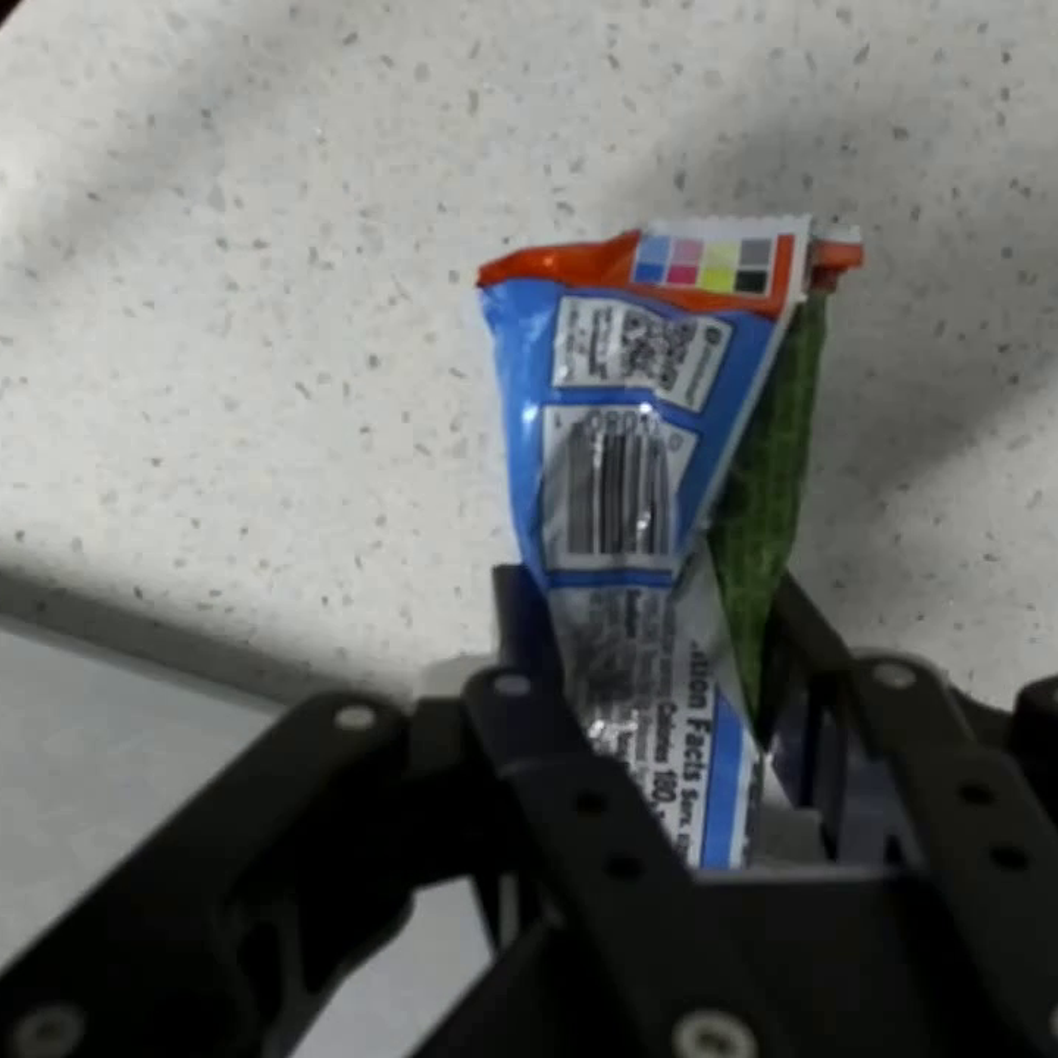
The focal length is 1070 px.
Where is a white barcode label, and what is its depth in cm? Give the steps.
Location: (622, 347)
Opposite edges: (554, 337), (719, 366)
Apparent span = sqrt((719 - 554)^2 + (366 - 337)^2) = 168 px
Real span ≈ 2.2 cm
Depth = focal length * real span / apparent span = 1070 * 2.2 / 168 = 14.0 cm
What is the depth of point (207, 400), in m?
0.21
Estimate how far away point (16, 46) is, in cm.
18.3
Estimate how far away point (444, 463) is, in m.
0.21
